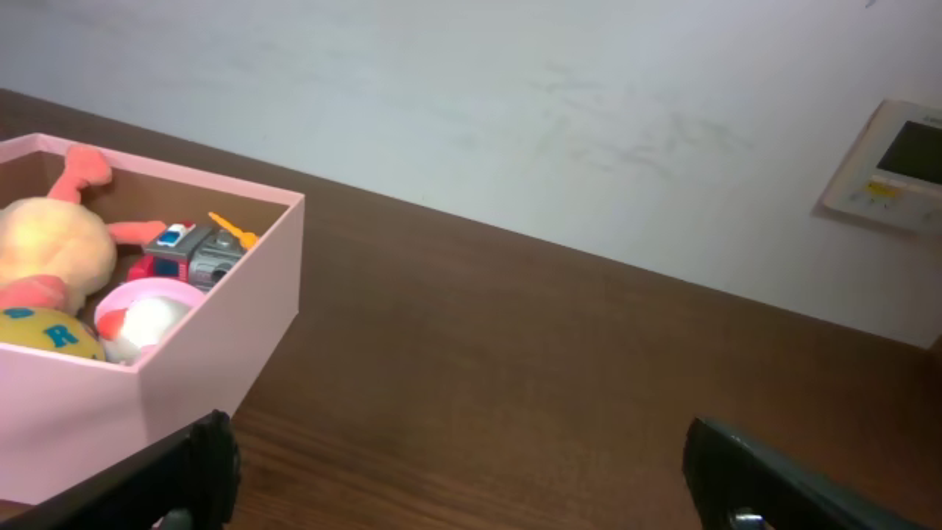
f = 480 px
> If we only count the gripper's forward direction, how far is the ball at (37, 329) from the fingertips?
Something like 111mm.
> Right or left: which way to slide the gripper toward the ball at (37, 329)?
Left, I think.
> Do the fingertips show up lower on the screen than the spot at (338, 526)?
No.
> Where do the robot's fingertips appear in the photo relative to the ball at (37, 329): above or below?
The robot's fingertips appear below the ball at (37, 329) in the photo.
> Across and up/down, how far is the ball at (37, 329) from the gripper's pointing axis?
Move 197mm left and 46mm down.
